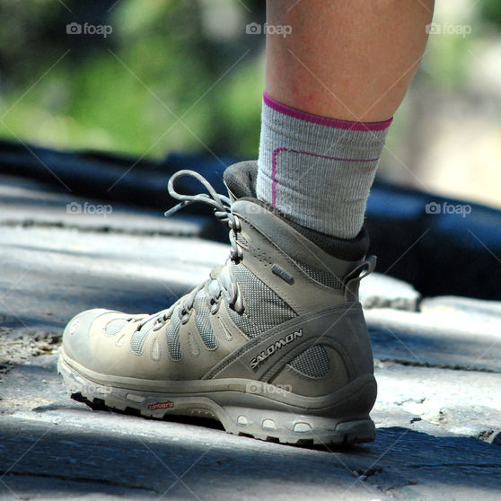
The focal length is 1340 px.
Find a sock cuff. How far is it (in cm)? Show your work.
Position in the image: (323, 118)
Endpoints: (263, 101), (385, 128)
Size in the image = √((385 - 263)² + (128 - 101)²) = 125 px
Actual size ≈ 10.9 cm
Depth = focal length · actual size / size in the image = 1340 · 10.9 / 125 = 116.8 cm
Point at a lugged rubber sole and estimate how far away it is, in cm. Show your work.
Position in the image: (232, 408)
Endpoints: (67, 387), (374, 427)
Size in the image = √((374 - 67)² + (427 - 387)²) = 310 px
Actual size ≈ 27.2 cm
Depth = focal length · actual size / size in the image = 1340 · 27.2 / 310 = 117.6 cm
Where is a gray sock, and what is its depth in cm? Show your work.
Position in the image: (318, 167)
Endpoints: (262, 113), (364, 214)
Size in the image = √((364 - 262)² + (214 - 113)²) = 144 px
Actual size ≈ 12.6 cm
Depth = focal length · actual size / size in the image = 1340 · 12.6 / 144 = 117.2 cm
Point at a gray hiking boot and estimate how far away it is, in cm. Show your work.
Position in the image: (243, 334)
Endpoints: (57, 366), (362, 315)
Size in the image = √((362 - 57)² + (366 - 315)²) = 309 px
Actual size ≈ 27.3 cm
Depth = focal length · actual size / size in the image = 1340 · 27.3 / 309 = 118.4 cm
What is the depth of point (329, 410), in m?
1.169
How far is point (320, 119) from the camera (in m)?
1.169
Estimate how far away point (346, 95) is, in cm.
116.5
